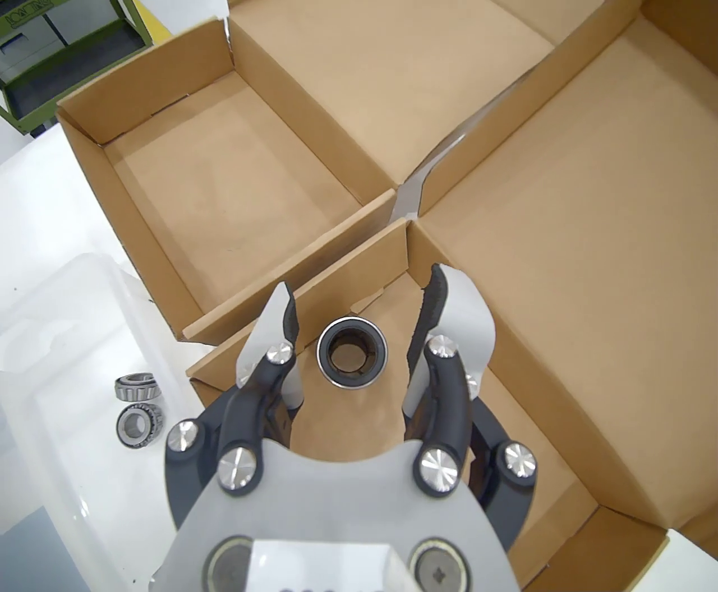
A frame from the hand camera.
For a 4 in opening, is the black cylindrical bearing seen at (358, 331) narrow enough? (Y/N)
Y

